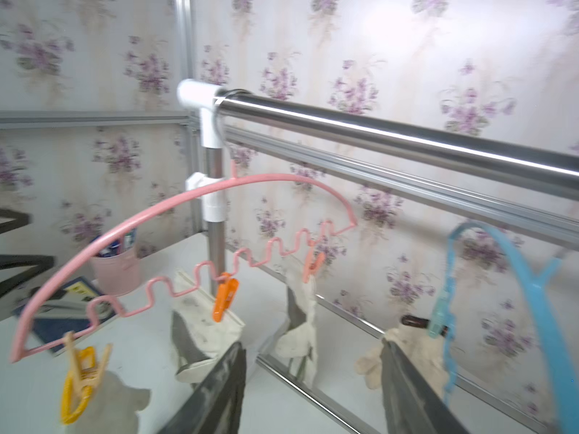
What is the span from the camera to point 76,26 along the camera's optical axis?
582 millimetres

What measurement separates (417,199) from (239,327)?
436 mm

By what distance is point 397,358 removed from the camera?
0.269 feet

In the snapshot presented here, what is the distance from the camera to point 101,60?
0.632 m

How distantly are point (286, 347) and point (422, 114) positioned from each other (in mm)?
493

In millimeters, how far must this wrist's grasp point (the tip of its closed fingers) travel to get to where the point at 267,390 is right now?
483

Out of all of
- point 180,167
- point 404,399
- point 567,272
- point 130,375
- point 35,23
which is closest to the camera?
point 404,399

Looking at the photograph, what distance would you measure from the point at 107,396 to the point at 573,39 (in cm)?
75.8

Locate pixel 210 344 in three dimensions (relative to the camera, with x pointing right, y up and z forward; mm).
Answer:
(-113, -172, 365)

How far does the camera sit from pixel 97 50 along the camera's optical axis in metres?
0.621

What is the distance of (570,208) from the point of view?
1.224 ft

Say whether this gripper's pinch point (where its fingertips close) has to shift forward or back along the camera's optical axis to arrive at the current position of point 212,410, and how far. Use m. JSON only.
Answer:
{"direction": "back", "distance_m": 0.025}

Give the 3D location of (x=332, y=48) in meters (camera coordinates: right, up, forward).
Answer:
(0.097, 0.350, 0.535)

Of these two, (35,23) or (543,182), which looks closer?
(543,182)

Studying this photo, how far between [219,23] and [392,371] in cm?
83.8

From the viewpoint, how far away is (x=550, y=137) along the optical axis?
366 mm

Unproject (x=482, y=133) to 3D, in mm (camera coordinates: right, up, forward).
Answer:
(357, 144, 419)

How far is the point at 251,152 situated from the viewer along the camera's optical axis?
768mm

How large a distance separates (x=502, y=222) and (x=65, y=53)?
3.224ft

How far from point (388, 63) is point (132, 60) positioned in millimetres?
654

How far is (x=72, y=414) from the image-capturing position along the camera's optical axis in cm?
24.3

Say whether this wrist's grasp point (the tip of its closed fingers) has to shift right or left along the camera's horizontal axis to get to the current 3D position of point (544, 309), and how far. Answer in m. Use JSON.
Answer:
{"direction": "right", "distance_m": 0.144}

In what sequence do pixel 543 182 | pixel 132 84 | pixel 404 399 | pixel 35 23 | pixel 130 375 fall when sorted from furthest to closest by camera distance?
pixel 132 84 → pixel 35 23 → pixel 130 375 → pixel 543 182 → pixel 404 399

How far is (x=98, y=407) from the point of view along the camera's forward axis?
0.277 metres

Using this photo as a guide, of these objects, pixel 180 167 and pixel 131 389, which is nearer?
pixel 131 389

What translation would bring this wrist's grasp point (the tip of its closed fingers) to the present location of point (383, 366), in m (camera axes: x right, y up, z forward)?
(0.029, -0.005, -0.001)

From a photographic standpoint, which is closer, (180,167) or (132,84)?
(132,84)
